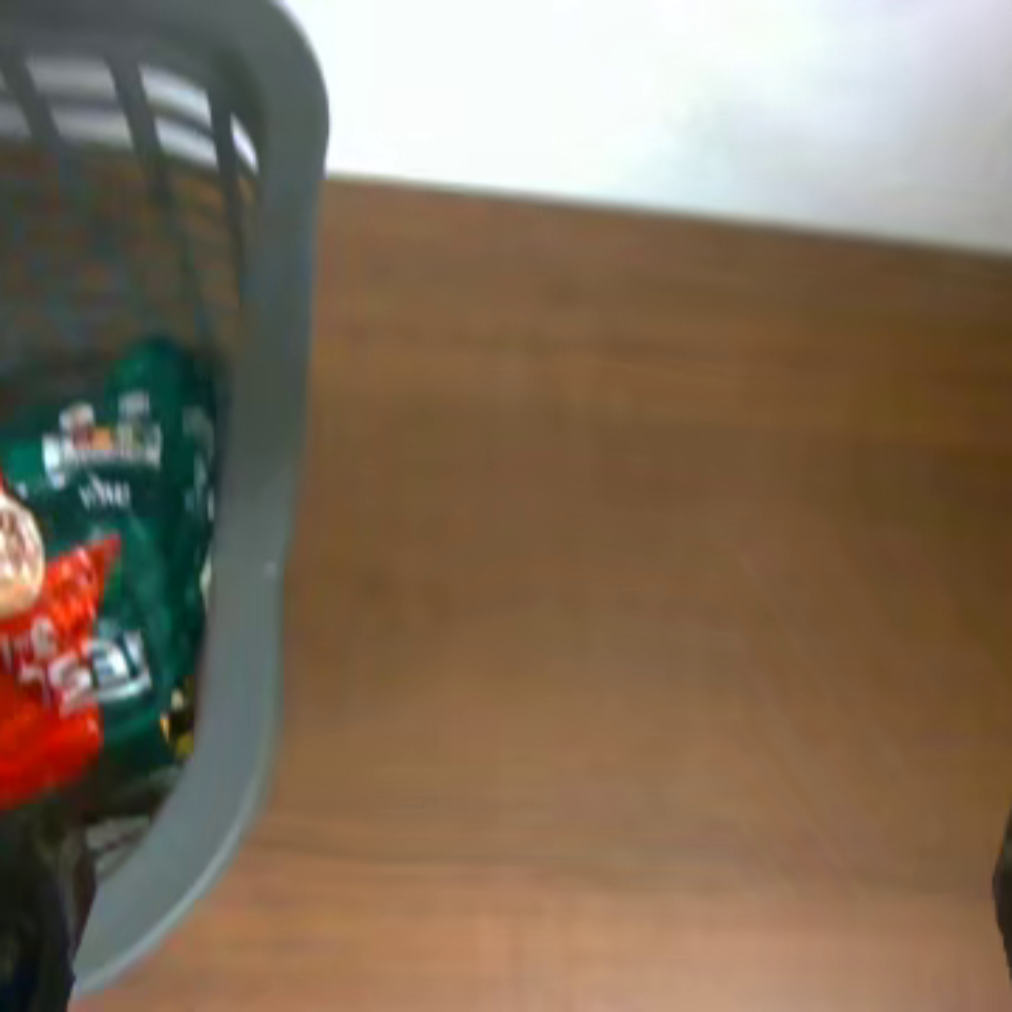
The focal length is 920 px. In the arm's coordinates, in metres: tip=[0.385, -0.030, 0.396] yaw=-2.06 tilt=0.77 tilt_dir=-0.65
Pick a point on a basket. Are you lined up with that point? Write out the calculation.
Basket: at (1, 181)
Spot straight below the gripper: (431, 816)
Offset right in the image ≈ -0.186 m
Offset up in the image ≈ 0.239 m
Image right, in the arm's axes = (cos(yaw), sin(yaw)) = (cos(-2.06), sin(-2.06)) = (-0.470, -0.883)
Image up, in the arm's axes = (-sin(yaw), cos(yaw)) = (0.883, -0.470)
Move = offset right × image right + offset up × image up = -0.186 × (-0.470, -0.883) + 0.239 × (0.883, -0.470) = (0.298, 0.052) m
Target = tip + move = (0.385, -0.030) + (0.298, 0.052) = (0.683, 0.022) m
Distance to move = √(0.298² + 0.052²) = 0.303 m
Lined up (within 0.02 m)? 0.303 ≥ 0.02, so no
